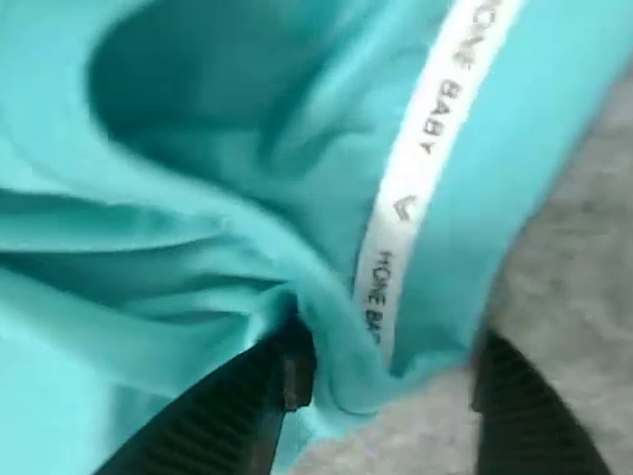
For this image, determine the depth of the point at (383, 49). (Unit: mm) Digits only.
85

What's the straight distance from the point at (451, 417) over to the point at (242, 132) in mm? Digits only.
82

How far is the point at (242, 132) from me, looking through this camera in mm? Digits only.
94

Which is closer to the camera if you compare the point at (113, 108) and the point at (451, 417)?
point at (113, 108)

